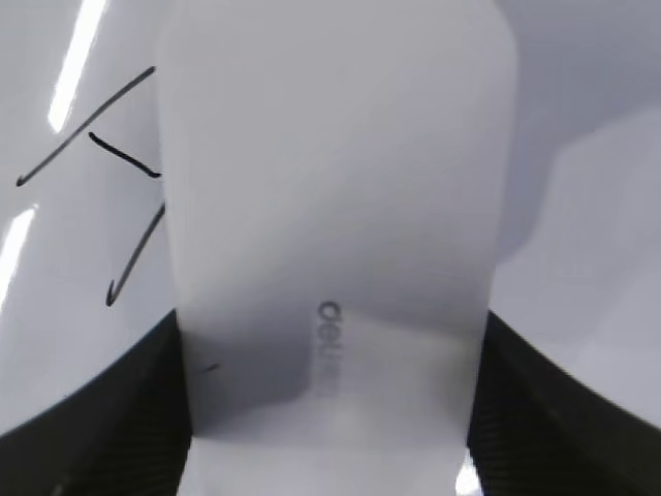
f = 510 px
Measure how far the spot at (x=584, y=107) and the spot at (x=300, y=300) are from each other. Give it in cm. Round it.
~13 cm.
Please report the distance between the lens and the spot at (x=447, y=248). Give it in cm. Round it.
~9 cm.
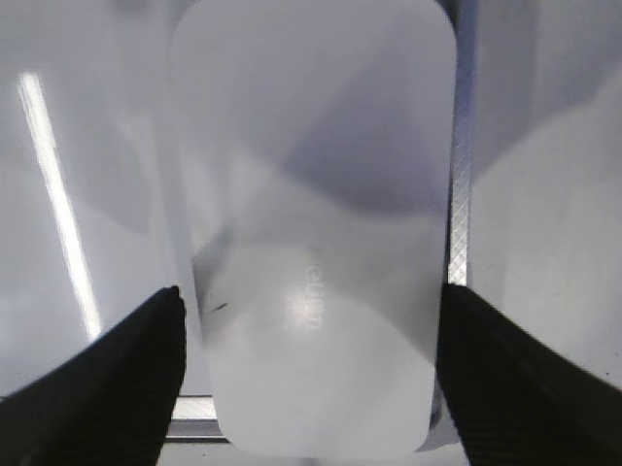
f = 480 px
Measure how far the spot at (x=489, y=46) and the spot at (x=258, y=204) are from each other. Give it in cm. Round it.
~8 cm.
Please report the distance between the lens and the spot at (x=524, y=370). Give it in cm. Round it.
~8 cm.
